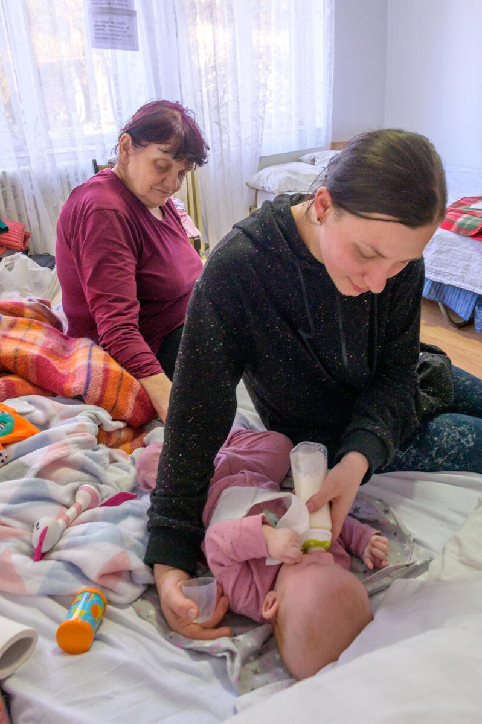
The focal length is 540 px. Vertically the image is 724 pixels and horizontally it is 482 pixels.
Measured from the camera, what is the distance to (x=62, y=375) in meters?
1.35

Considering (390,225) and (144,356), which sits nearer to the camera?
(390,225)

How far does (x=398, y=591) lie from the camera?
31.5 inches

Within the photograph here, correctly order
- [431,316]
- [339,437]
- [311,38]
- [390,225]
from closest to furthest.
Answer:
[390,225], [339,437], [431,316], [311,38]

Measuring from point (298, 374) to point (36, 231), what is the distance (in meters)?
2.37

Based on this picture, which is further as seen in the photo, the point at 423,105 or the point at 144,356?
the point at 423,105

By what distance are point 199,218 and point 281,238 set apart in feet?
9.76

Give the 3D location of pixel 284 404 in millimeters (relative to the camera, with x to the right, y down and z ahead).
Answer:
(88, 85, 1080)

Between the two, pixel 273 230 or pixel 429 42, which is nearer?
pixel 273 230

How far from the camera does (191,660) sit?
2.58 feet

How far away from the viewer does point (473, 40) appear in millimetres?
3705

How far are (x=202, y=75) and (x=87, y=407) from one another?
291cm

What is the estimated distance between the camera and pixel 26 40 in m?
2.66

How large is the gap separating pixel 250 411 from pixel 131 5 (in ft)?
8.71

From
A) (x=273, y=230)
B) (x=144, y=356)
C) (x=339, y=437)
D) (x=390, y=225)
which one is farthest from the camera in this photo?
(x=144, y=356)

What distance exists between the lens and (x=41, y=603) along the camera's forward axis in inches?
32.7

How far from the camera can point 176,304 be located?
157cm

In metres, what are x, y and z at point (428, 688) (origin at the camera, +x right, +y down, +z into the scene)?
(0.17, 0.30, 0.50)

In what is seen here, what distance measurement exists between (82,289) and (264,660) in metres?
1.05

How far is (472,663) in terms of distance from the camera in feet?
1.75

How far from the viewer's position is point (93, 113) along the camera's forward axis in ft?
9.88

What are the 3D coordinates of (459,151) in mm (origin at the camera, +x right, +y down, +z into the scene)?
(1636, -1573, 4035)

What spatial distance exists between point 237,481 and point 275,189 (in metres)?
2.99
